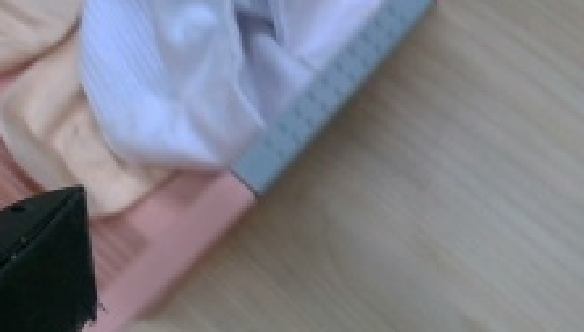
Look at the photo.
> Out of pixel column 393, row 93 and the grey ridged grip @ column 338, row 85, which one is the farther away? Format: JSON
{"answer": "pixel column 393, row 93"}
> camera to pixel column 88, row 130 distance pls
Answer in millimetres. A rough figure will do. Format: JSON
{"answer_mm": 237}
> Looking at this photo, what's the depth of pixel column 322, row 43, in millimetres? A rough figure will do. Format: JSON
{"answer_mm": 220}
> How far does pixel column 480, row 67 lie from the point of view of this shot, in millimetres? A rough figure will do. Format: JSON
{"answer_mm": 251}
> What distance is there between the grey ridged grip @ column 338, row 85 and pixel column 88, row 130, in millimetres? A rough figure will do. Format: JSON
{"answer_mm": 125}
